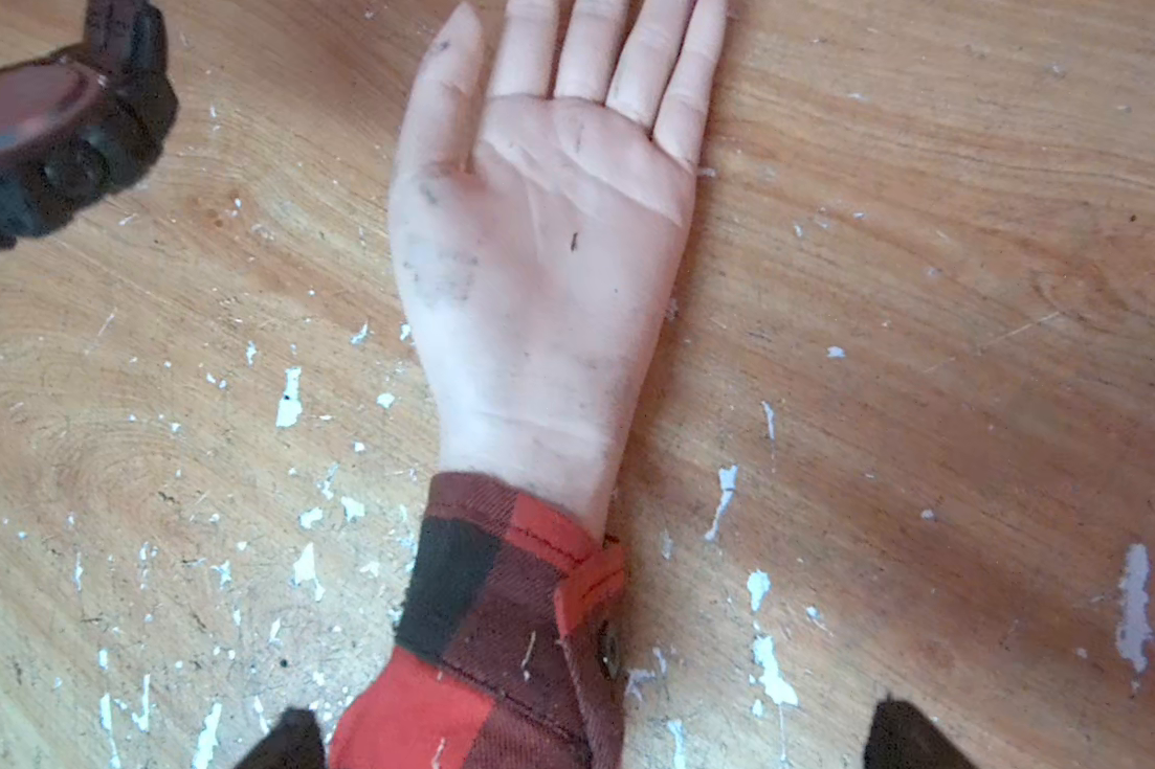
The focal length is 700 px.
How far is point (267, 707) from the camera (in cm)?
22.7
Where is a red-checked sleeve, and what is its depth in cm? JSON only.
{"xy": [474, 744], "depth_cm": 15.3}
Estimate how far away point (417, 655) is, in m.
0.159
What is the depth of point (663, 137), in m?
0.213
